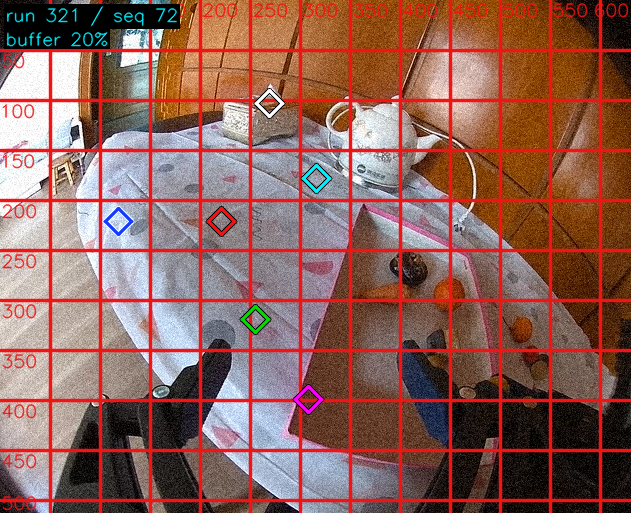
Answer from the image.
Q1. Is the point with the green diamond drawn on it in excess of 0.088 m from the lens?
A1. Yes.

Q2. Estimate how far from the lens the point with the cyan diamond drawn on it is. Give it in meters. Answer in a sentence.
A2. It's 0.410 m away.

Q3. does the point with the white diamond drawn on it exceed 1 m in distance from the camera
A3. No.

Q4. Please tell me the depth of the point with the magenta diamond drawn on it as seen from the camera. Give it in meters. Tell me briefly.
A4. Estimated at 0.163 m.

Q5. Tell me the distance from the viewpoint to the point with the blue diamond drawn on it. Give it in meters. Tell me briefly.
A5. Roughly 0.237 m.

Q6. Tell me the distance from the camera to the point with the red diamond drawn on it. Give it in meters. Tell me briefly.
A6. Looks like 0.276 m.

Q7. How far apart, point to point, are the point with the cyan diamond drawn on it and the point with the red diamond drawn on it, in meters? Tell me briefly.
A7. 0.207 m or so.

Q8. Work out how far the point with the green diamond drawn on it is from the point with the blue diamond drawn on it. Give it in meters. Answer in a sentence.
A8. They're about 0.236 m apart.

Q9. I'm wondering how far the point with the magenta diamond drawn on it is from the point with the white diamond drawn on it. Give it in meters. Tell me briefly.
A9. Just about 0.563 m.

